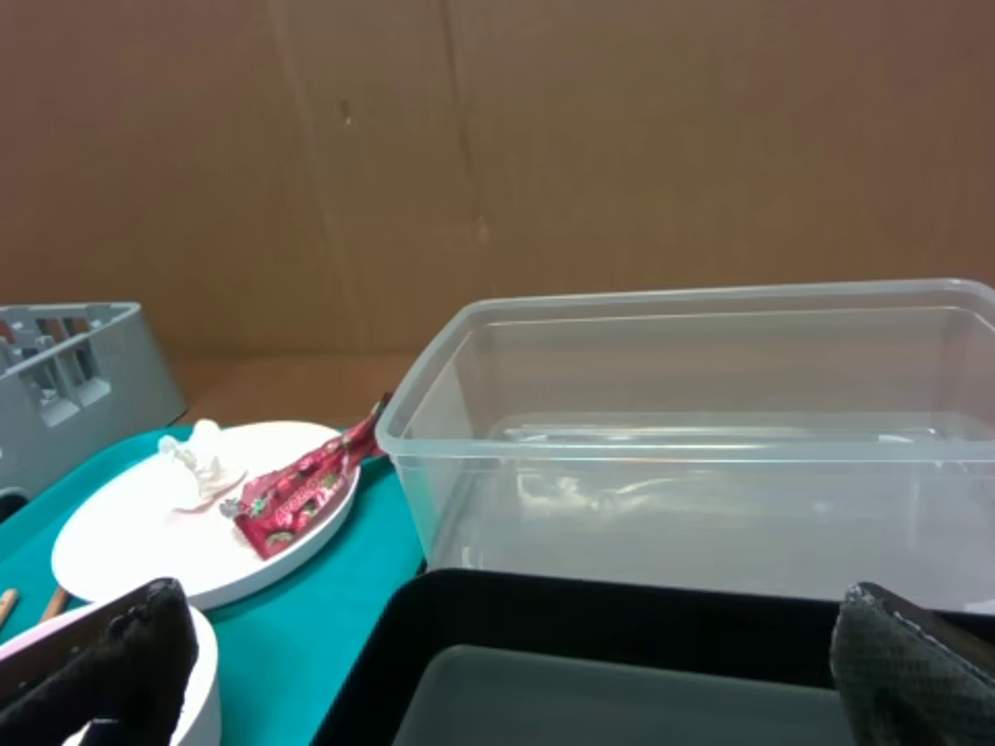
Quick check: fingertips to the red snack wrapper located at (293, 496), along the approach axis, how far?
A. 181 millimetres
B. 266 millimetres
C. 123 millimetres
B
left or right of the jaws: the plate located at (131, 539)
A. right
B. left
B
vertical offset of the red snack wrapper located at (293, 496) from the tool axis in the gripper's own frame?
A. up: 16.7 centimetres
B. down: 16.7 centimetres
B
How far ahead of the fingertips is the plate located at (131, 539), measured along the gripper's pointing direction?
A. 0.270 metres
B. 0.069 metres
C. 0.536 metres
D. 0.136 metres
A
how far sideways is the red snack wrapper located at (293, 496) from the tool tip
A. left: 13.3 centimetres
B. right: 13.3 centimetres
A
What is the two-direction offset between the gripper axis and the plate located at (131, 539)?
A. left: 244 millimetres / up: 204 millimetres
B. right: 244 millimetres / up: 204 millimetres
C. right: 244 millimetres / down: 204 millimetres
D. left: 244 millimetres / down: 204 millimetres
D
